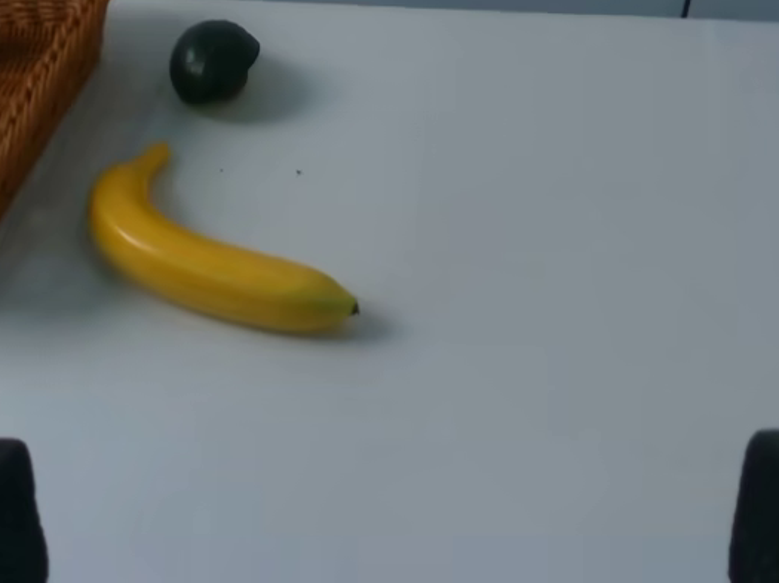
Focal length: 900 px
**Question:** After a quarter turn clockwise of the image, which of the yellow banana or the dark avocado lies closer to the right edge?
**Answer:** The dark avocado

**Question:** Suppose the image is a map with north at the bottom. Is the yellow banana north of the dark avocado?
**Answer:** Yes

